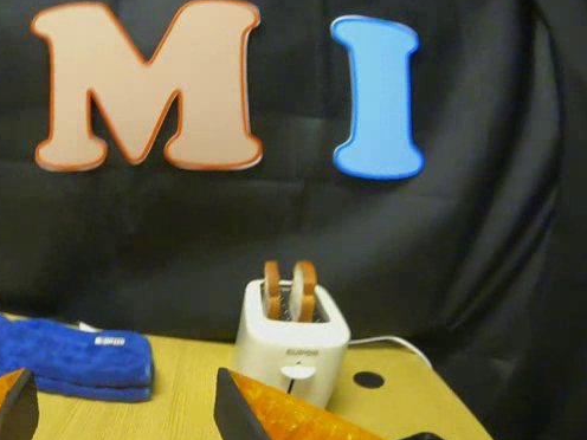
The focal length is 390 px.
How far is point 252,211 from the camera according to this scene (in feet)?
1.985

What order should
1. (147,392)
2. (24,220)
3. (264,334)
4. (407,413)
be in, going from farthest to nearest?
(24,220)
(407,413)
(147,392)
(264,334)

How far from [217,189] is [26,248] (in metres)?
0.361

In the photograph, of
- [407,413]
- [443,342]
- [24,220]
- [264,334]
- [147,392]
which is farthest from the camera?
[443,342]

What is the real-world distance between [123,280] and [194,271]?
0.127 m

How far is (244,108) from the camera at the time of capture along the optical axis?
567 mm

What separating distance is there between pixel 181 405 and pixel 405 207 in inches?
18.60

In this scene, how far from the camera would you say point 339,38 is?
0.572m

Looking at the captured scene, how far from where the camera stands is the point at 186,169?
57.4 centimetres

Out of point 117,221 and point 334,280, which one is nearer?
point 117,221

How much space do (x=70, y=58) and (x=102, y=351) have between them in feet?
1.705

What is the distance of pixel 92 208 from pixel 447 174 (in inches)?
23.77

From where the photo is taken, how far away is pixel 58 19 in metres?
0.452

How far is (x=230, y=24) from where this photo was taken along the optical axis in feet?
1.743

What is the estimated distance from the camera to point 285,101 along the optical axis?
57.9 centimetres

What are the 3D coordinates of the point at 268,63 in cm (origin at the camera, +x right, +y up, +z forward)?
(-2.2, 27.8, 56.3)

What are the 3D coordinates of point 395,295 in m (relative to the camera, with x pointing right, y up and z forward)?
(0.187, -0.141, 0.641)

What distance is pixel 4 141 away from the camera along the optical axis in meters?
0.476

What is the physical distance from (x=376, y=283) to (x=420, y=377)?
200 millimetres

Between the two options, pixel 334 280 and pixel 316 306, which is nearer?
pixel 316 306

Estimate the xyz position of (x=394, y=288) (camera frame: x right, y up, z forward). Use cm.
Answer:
(18.2, -12.7, 63.9)

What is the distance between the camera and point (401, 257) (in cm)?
63.1

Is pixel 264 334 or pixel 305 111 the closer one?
pixel 264 334
